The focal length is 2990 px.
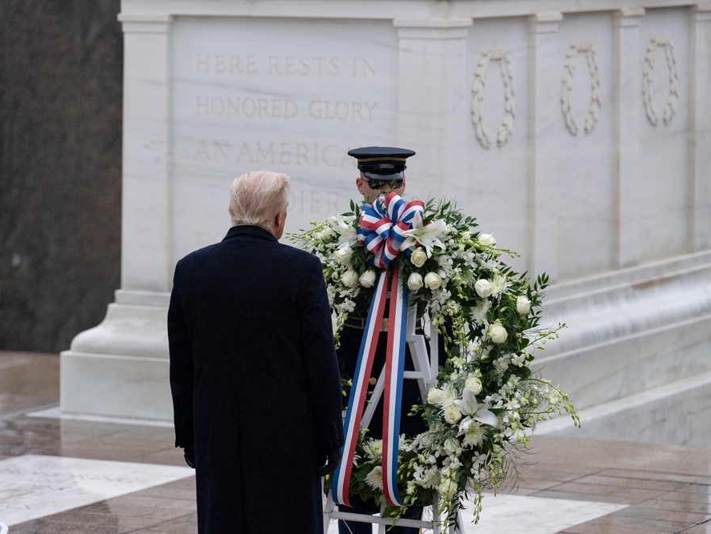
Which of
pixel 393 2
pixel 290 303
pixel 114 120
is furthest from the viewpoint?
pixel 114 120

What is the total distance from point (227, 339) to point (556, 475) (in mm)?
6589

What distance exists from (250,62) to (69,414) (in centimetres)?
242

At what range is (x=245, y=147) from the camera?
713 inches

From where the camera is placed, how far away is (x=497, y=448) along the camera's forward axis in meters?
9.50

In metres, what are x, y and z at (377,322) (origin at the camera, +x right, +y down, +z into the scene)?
(0.07, 0.18, 9.61)

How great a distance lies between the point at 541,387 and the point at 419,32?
25.9 ft

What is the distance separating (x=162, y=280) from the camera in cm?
1835

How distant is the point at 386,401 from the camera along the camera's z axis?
9547 millimetres

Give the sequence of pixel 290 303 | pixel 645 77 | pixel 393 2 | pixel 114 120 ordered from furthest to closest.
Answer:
pixel 114 120 > pixel 645 77 > pixel 393 2 > pixel 290 303

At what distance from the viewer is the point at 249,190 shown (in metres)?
8.82

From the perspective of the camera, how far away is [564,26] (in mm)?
19371

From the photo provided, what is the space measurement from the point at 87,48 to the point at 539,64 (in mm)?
12901

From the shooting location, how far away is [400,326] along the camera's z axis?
9.57m

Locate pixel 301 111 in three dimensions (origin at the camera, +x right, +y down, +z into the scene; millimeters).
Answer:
(-321, -929, 17923)

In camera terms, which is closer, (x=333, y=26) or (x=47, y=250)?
(x=333, y=26)

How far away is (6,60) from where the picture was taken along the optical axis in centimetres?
3057

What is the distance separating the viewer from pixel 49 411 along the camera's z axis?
18.6 metres

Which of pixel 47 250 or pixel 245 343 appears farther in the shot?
pixel 47 250

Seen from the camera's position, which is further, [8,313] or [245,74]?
[8,313]

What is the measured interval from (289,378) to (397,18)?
8868 millimetres

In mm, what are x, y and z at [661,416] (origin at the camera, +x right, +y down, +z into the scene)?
(2028, 993, 19869)

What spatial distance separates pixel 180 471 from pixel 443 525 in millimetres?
5784
